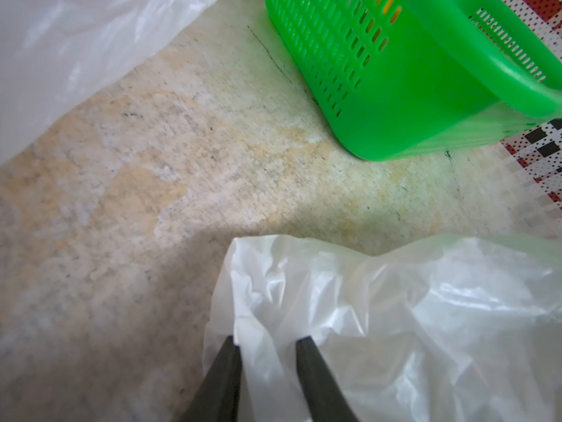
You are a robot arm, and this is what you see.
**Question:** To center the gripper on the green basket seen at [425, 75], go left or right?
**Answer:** right

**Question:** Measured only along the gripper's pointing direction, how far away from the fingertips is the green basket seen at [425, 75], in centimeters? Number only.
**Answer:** 7.8

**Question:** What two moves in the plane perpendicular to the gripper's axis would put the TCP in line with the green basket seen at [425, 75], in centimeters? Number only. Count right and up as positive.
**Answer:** (8.2, 9.1)

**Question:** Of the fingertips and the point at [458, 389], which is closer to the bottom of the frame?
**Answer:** the point at [458, 389]

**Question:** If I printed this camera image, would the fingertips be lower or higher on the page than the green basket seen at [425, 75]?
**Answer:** lower

